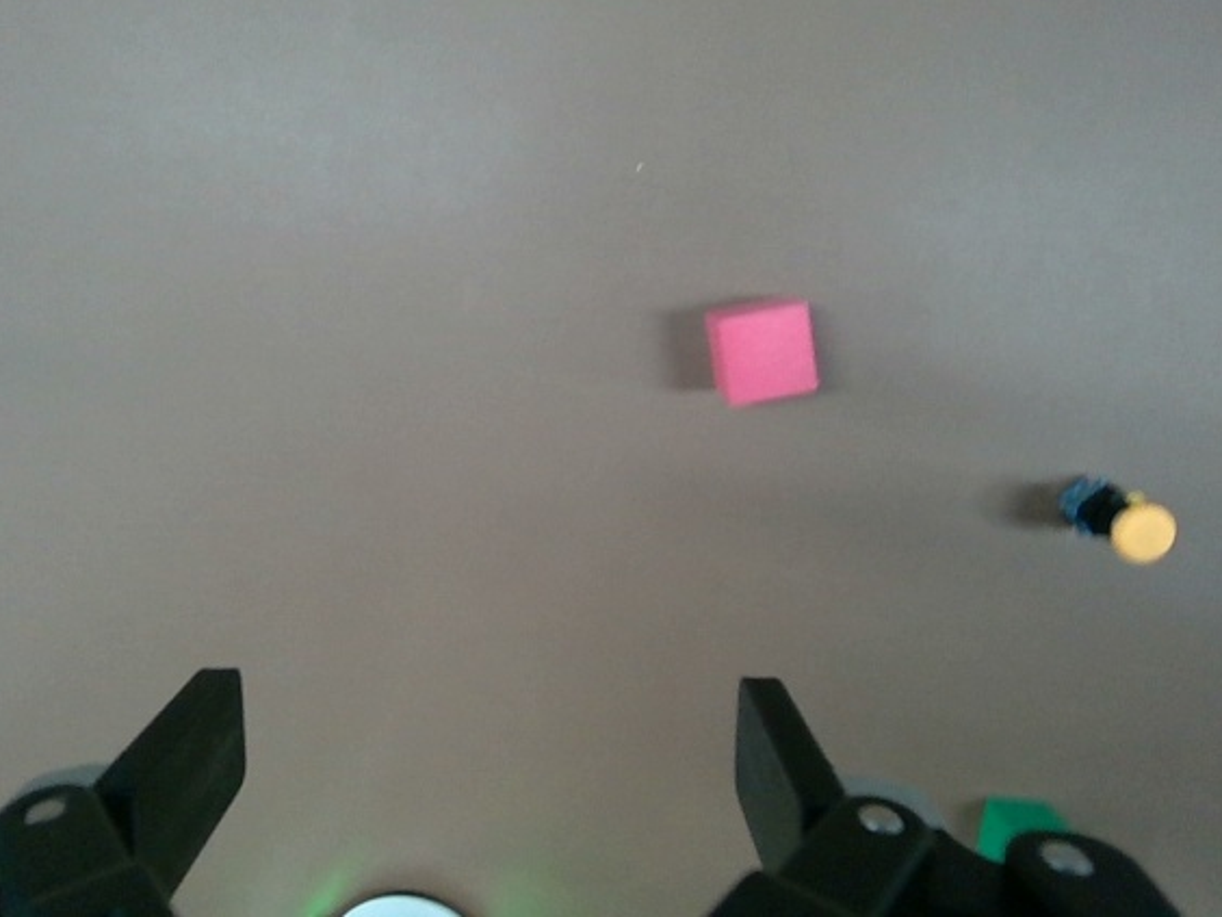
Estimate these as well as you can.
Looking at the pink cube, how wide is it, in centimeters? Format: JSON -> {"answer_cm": 6.8}
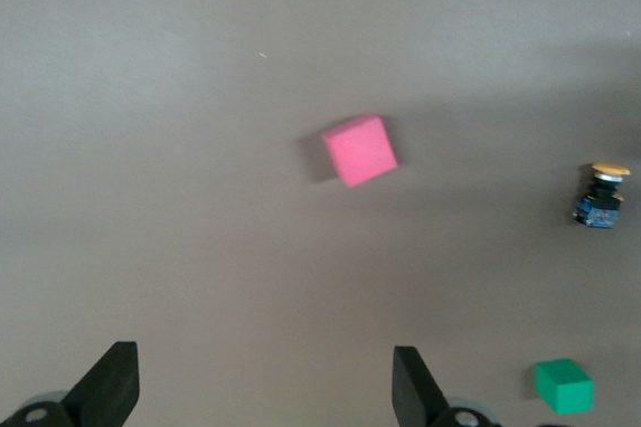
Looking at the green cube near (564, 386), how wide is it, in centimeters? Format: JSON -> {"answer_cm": 7.2}
